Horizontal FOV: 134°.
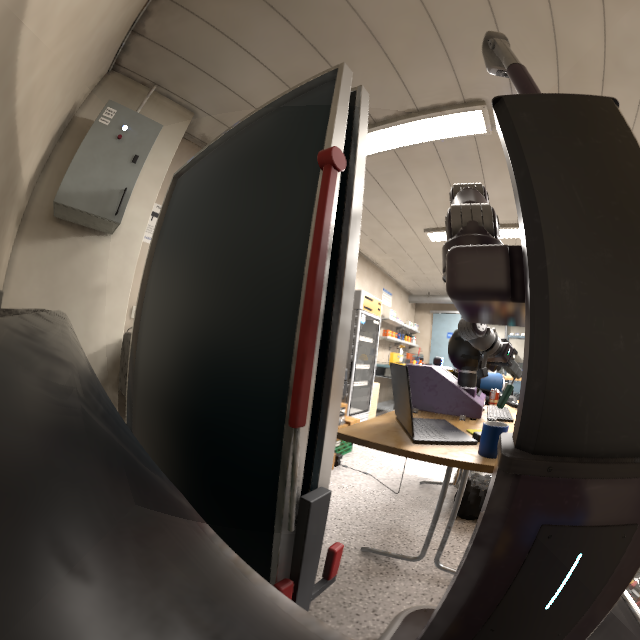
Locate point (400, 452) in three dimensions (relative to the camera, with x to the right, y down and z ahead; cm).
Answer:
(22.9, 37.7, 69.2)

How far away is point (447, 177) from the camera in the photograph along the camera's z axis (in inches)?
72.11

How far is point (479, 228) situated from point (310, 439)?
476 millimetres

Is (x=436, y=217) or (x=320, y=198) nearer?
(x=320, y=198)

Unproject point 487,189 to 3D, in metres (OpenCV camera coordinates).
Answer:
(1.416, -1.103, 1.825)

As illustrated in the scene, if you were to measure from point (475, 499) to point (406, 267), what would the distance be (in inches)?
140.23

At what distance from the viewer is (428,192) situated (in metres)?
2.108

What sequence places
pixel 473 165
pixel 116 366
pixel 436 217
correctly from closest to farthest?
pixel 116 366 < pixel 473 165 < pixel 436 217

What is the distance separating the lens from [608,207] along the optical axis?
0.498 ft

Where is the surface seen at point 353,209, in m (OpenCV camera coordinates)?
(0.061, -0.201, 0.466)

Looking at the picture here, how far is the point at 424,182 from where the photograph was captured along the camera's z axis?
1.979m

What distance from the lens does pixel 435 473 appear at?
199.5 cm

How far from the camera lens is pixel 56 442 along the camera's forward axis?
1.9 cm

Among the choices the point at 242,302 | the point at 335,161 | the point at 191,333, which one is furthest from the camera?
the point at 191,333

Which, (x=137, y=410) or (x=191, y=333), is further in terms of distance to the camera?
(x=137, y=410)

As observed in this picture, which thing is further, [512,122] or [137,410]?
[137,410]

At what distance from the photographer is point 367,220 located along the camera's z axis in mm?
2854

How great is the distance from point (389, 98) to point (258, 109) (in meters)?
1.081

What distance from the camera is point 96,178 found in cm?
83.5

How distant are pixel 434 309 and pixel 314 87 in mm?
5826

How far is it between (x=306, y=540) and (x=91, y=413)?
18.15 inches

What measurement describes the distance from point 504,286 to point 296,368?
0.939ft

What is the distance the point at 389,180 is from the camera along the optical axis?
80.99 inches
